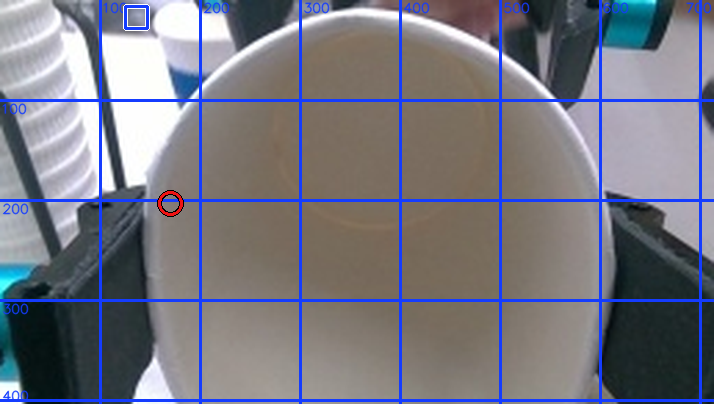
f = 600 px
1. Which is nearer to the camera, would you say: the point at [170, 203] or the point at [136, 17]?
The point at [170, 203].
